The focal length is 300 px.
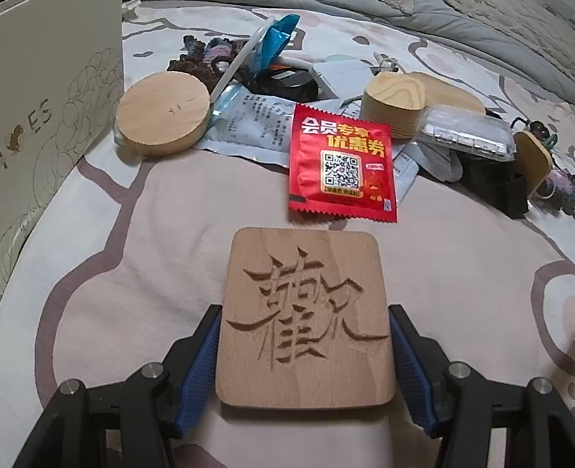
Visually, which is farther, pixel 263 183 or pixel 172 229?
pixel 263 183

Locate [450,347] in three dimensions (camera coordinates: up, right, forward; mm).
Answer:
(-50, 71, 112)

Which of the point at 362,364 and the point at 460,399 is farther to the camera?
the point at 362,364

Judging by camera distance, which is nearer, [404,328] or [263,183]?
[404,328]

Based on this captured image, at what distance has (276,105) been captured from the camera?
185mm

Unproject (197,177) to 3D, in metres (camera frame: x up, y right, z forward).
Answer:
(0.033, -0.053, 0.170)

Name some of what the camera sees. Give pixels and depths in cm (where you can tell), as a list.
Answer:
- oval wooden box (394, 104): 17.2 cm
- red sachet (343, 166): 15.8 cm
- round wooden disc (164, 114): 17.6 cm
- square wooden coaster (306, 316): 10.6 cm
- white shoe box (12, 173)

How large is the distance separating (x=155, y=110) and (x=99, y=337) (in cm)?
14.4

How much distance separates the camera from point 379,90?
186 mm

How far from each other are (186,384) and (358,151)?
0.474ft

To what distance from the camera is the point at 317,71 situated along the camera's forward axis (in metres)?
0.201

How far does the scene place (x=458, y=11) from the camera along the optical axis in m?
0.553

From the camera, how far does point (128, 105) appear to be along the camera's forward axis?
0.172 meters

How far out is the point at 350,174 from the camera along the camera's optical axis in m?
0.158

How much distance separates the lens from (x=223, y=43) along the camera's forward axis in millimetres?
242

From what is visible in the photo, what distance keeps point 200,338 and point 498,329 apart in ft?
0.447

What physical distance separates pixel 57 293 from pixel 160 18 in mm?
482

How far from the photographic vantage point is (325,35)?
357 millimetres
